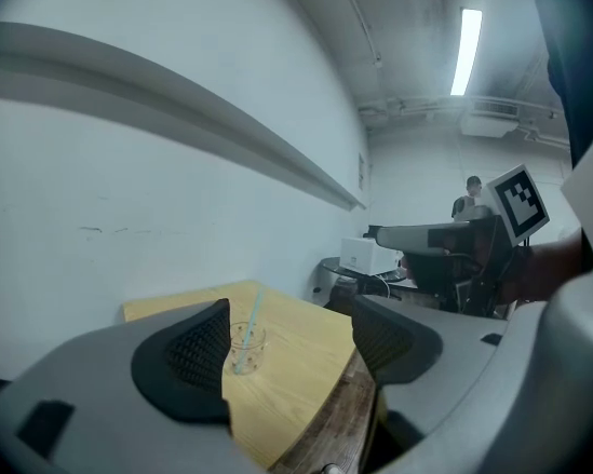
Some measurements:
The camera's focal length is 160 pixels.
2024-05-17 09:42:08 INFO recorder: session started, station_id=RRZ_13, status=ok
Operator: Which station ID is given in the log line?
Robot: RRZ_13
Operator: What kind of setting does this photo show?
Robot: It shows an indoor room with plain white walls and a bright ceiling light.
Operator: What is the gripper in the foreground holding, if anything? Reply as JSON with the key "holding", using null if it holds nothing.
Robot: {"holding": null}
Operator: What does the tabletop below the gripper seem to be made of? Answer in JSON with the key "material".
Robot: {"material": "wood or wood-look board"}
Operator: Please report the distance between the lens and the surface at column 389, row 170. Give it in m. Reply in plain English.
Robot: The depth is 2.62 meters.
Operator: Which object, the cup at column 246, row 349 or the surface at column 315, row 93, has more distance to the camera? Reply in plain English.
Robot: My answer is the surface at column 315, row 93.
